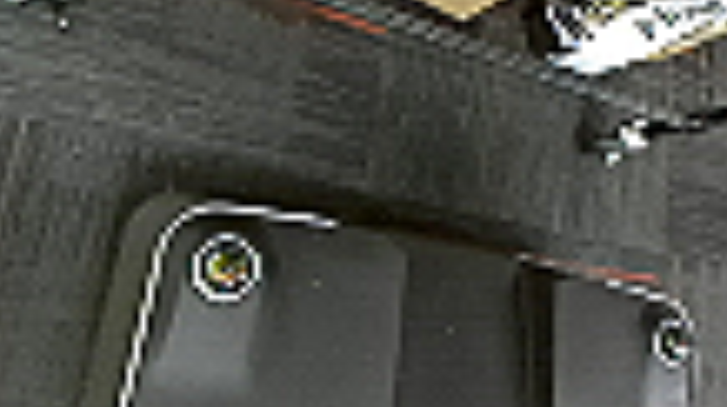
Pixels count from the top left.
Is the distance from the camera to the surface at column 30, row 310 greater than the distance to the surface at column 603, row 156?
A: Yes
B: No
B
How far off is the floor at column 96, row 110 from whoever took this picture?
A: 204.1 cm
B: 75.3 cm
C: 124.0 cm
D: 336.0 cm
B
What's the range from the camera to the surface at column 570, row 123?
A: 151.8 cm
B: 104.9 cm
B
